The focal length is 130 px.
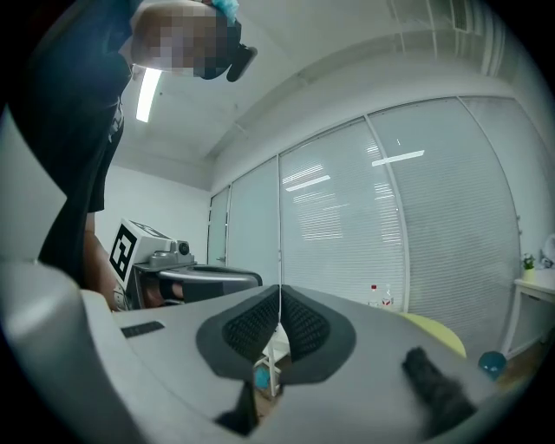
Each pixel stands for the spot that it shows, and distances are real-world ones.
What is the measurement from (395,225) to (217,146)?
140.49 inches

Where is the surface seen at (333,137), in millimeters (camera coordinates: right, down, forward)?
(563, -872, 1173)

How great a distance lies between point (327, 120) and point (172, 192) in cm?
303.0

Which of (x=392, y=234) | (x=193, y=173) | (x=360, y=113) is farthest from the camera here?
(x=193, y=173)

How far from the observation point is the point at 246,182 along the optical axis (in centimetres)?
198.4

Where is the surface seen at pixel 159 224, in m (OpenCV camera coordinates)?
(-2.320, 0.063, 2.020)

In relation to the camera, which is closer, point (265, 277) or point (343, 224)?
point (343, 224)

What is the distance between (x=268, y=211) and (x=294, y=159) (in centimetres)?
68.7

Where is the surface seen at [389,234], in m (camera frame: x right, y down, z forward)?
(0.800, 0.099, 0.781)

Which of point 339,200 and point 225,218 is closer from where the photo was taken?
point 339,200

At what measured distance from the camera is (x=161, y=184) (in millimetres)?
2097

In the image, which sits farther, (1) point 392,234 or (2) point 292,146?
(2) point 292,146

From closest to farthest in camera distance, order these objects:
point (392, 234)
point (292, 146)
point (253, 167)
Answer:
point (392, 234), point (292, 146), point (253, 167)

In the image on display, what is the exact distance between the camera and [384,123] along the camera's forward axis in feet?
2.77

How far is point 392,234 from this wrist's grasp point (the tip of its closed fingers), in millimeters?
1054

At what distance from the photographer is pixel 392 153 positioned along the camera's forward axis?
806 millimetres

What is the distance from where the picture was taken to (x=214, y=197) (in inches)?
107.26

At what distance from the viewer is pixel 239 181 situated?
211.6 cm

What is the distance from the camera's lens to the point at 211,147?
2.59 metres

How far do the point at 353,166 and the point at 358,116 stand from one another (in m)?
0.60

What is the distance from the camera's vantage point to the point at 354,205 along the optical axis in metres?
0.98

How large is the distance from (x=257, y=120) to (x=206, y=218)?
2336mm

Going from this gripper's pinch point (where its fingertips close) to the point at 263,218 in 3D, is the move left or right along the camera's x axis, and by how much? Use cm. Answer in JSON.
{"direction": "left", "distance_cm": 19.5}

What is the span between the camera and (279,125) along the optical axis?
1717 mm

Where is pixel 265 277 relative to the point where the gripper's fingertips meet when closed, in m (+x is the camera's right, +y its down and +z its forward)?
(-0.150, 0.608, 1.331)

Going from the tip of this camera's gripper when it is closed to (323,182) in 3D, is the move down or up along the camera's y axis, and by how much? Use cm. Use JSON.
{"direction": "up", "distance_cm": 41.9}

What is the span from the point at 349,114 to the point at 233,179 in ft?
6.57
